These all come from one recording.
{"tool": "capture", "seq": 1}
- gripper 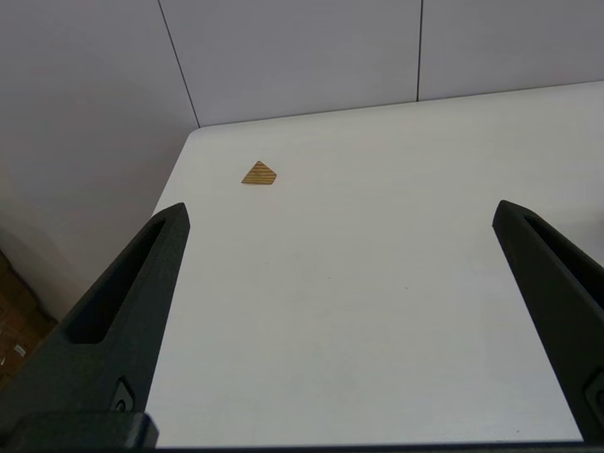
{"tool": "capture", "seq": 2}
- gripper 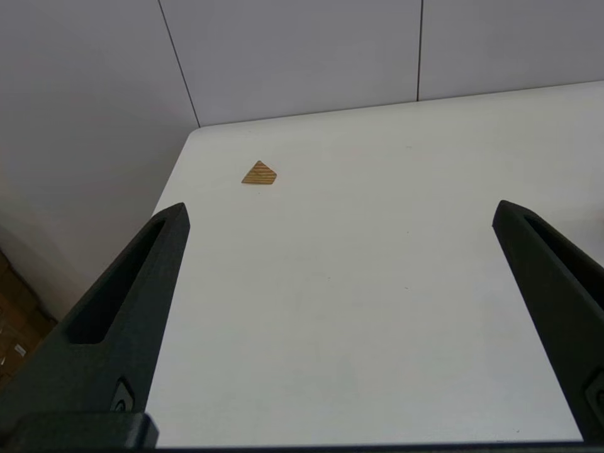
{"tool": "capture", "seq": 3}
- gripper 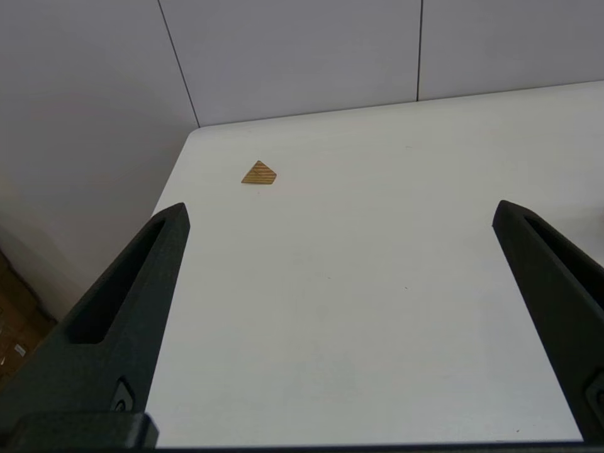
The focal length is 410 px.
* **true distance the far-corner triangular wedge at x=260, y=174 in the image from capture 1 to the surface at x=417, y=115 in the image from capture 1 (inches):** 11.6
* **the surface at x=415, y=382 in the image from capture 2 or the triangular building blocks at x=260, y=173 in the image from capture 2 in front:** surface at x=415, y=382 in the image from capture 2
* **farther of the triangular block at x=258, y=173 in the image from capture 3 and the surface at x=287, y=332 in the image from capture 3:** triangular block at x=258, y=173 in the image from capture 3
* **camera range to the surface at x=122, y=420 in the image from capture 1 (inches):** 2.3
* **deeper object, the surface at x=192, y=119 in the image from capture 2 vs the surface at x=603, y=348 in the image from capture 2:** surface at x=192, y=119 in the image from capture 2
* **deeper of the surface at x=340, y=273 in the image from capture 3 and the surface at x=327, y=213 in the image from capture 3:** surface at x=327, y=213 in the image from capture 3
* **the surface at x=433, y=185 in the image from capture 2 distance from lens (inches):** 20.8
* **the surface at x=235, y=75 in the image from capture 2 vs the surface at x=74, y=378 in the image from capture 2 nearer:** surface at x=74, y=378 in the image from capture 2
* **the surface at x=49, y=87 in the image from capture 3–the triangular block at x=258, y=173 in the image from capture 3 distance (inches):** 16.7
